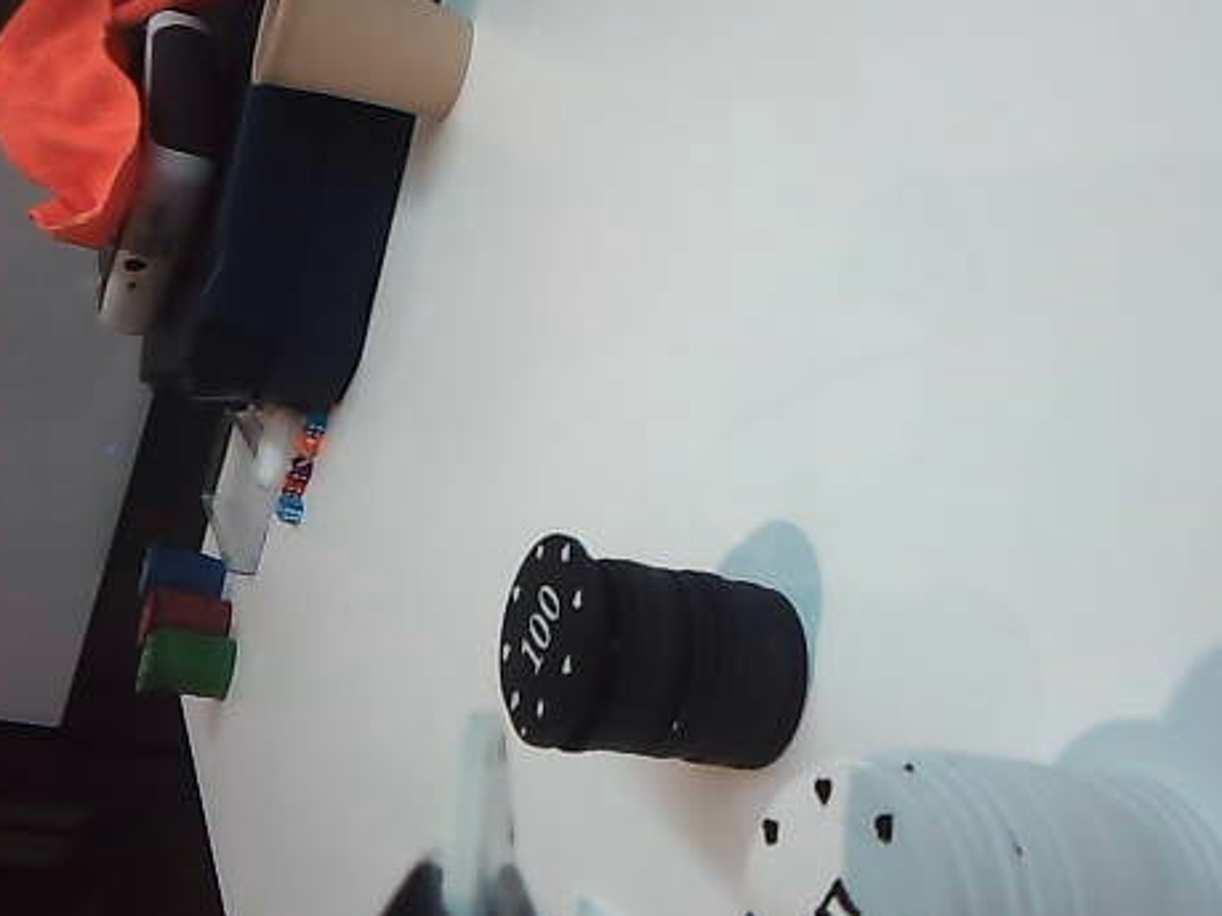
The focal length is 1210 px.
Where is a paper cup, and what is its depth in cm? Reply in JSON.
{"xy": [358, 30], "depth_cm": 56.6}
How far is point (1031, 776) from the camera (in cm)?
15.7
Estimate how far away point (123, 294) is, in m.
0.703
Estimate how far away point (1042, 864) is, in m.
0.142
